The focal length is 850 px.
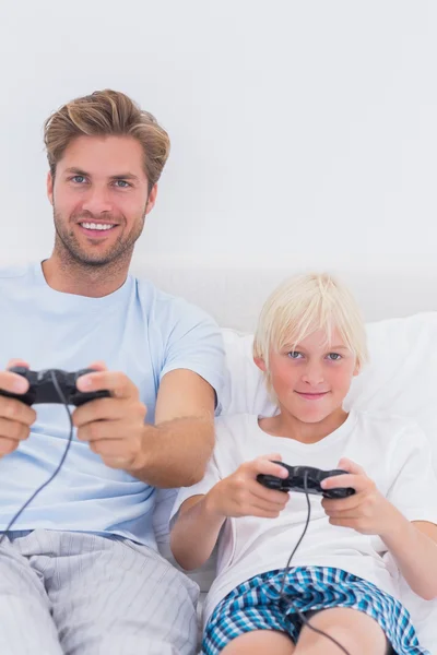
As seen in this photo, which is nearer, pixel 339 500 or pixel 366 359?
pixel 339 500

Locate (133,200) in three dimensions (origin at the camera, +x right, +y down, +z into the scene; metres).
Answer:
(-0.16, -0.24, 1.62)

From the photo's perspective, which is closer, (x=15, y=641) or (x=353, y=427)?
(x=15, y=641)

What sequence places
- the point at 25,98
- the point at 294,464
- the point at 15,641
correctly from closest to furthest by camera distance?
the point at 15,641 < the point at 294,464 < the point at 25,98

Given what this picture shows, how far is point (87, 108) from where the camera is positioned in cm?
160

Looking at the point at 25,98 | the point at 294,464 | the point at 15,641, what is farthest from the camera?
the point at 25,98

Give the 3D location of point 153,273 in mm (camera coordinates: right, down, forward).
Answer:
(-144, -120, 1875)

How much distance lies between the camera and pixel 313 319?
1.41 metres

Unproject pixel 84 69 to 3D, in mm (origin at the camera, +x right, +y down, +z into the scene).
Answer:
(-303, -586, 1919)

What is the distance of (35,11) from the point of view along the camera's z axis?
189cm

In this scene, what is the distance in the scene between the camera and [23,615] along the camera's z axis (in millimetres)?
1109

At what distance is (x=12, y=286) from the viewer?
1588 millimetres

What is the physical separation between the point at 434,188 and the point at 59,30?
0.94 meters

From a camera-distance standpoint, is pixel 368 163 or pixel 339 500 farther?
pixel 368 163

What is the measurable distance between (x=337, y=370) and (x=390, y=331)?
34 cm

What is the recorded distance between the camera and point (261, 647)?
3.76ft

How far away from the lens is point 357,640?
1.12 meters

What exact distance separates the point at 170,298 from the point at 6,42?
748mm

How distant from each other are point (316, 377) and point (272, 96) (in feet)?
2.71

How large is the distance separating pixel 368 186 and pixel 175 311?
658 millimetres

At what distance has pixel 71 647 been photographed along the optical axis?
1.16 meters

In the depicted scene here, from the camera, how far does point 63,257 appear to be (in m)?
1.62

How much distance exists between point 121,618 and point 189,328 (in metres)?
0.58
